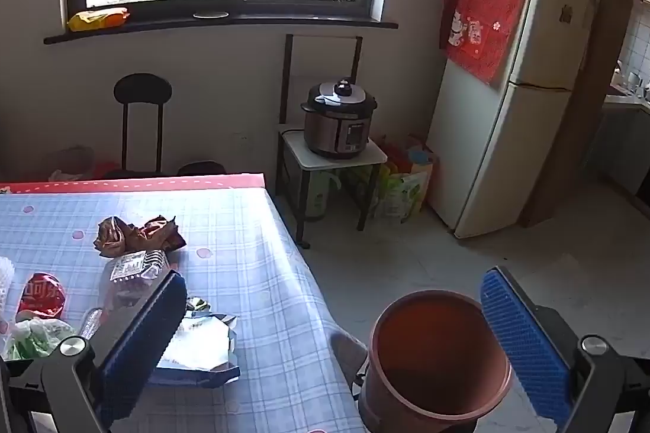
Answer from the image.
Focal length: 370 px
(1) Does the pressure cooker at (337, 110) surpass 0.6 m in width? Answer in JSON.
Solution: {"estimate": false}
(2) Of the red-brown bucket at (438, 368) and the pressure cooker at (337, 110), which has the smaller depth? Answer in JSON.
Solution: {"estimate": "red-brown bucket"}
